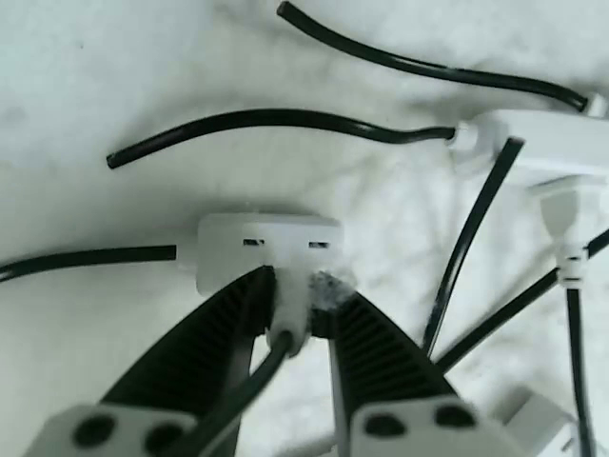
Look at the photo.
Find the distance between the surface at (518, 421) and the white socket at (224, 256). Give it in m. -> Roughly 0.136 m.
In this picture, how far from the camera is the surface at (101, 227)? Give it in m. -> Roughly 0.157 m.
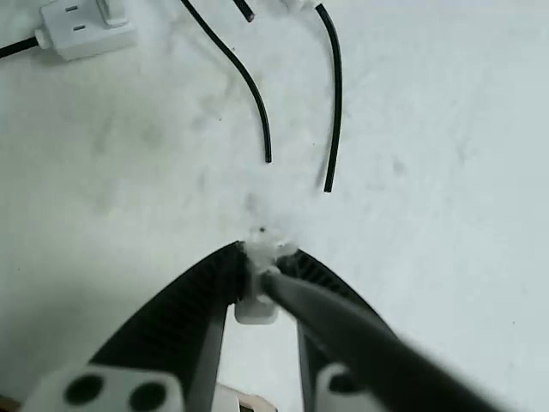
Find the distance between the white outlet at (81, 30) and the surface at (447, 84). Give it in m. -> Roughly 0.250 m.
In this picture, how far from the camera is the white outlet at (81, 30)? Give it in m. -> Roughly 0.242 m.
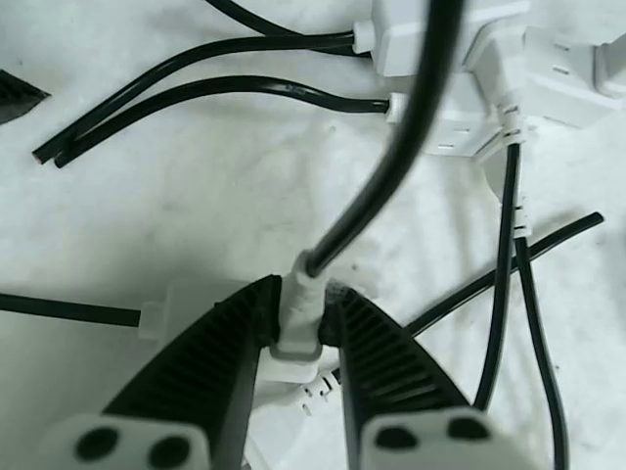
Find the distance between the white two-prong plug at (294, 346) and the white counter at (196, 196). Give it in m. -> Roughly 0.071 m.
In this picture, how far from the camera is the surface at (574, 281)? Give it in m. -> Roughly 0.187 m.
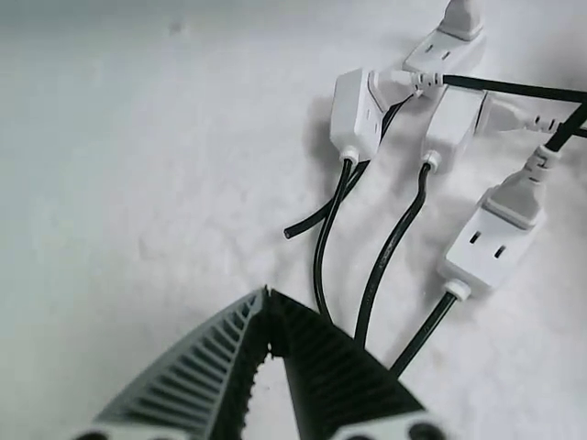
Find the distance between the surface at (340, 384) and the open-faced socket at (490, 244). Give it in m. -> Roughly 0.118 m.
In this picture, how far from the camera is the open-faced socket at (490, 244)? Give it in m. -> Roughly 0.177 m.
